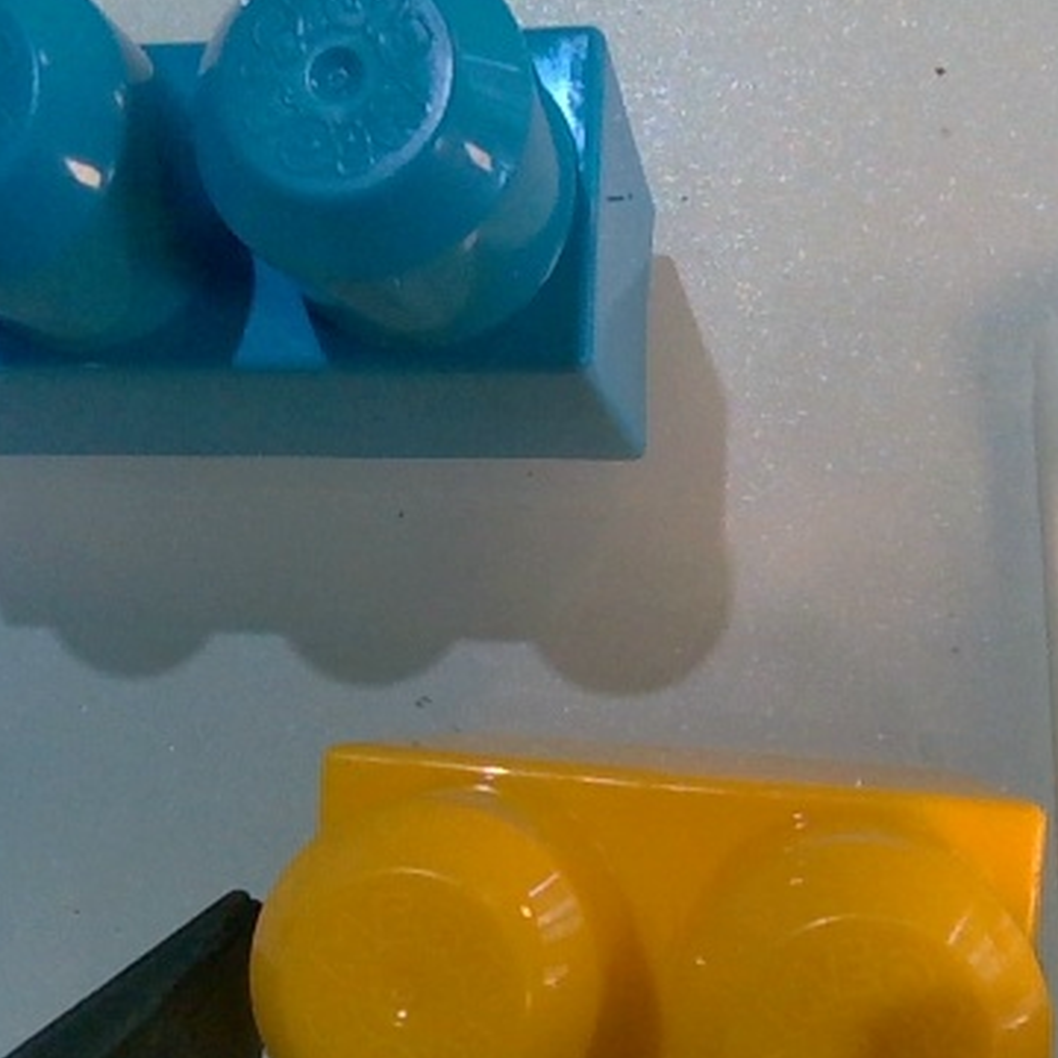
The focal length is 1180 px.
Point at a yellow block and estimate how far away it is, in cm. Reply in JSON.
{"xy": [771, 962], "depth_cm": 8.0}
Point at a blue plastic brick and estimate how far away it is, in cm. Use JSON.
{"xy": [248, 374], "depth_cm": 10.7}
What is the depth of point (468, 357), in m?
0.103
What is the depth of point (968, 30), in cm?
14.2
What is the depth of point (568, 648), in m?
0.146
